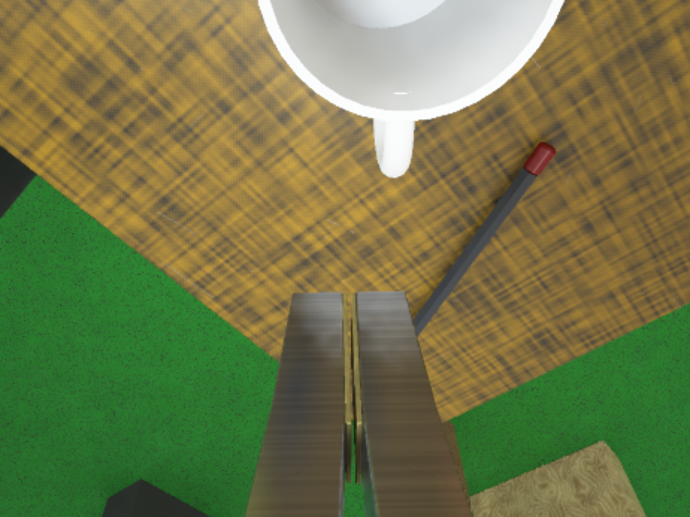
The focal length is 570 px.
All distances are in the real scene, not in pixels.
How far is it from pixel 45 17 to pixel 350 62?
0.137 meters

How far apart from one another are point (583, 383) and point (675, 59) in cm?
149.9

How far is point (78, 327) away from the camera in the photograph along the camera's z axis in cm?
141.1

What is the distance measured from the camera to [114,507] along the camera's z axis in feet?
5.889

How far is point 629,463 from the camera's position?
1.841 meters

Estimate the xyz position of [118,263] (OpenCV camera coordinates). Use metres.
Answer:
(-0.516, 0.012, 1.297)

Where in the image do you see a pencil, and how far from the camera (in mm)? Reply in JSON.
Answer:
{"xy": [486, 232], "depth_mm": 299}

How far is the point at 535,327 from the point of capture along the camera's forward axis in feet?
1.162

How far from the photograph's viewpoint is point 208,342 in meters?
1.457

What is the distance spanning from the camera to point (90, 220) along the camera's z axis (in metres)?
1.225

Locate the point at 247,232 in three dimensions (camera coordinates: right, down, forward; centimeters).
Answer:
(-5.2, -1.4, 30.4)

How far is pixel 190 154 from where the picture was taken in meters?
0.276

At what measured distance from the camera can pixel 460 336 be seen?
14.04 inches
